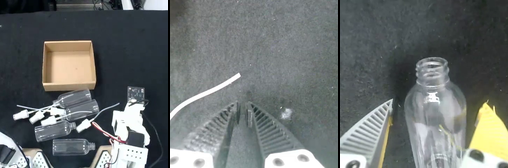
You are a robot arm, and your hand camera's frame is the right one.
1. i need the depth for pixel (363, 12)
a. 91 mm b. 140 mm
a.
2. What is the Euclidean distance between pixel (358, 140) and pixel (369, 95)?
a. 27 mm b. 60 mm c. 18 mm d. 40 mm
d.
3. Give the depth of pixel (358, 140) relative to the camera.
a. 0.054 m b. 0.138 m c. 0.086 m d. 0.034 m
c.
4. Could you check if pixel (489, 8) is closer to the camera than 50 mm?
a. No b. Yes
a.
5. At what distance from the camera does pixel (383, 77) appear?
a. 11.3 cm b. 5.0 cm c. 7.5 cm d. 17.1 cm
a.
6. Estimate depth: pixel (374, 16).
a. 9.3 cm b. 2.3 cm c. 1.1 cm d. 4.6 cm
a.
